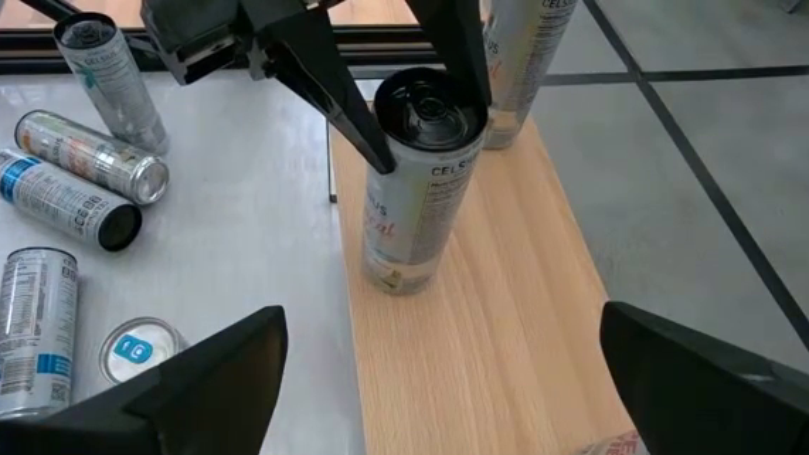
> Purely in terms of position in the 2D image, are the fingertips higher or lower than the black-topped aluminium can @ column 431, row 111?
Lower.
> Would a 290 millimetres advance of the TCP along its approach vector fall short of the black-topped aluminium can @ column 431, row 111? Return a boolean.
False
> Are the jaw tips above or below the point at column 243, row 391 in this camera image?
Above.
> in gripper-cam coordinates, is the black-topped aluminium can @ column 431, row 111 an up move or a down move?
Up.
